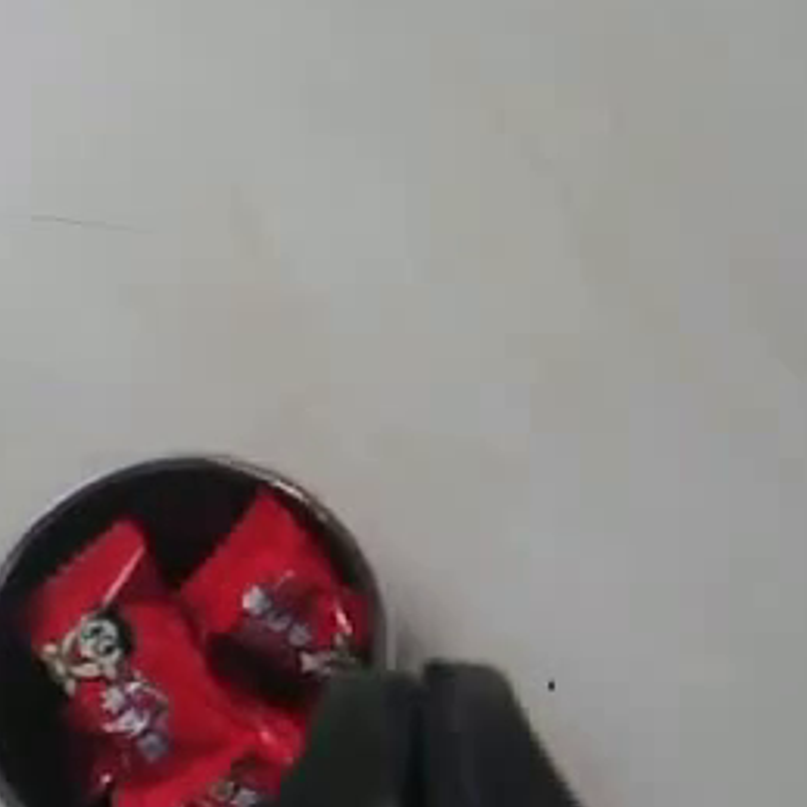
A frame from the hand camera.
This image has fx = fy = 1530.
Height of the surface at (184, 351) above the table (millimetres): 0
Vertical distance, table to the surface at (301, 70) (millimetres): 0
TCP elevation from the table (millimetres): 203
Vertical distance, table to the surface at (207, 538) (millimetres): 63
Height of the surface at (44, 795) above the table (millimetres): 74
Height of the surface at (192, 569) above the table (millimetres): 62
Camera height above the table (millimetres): 326
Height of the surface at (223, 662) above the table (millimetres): 65
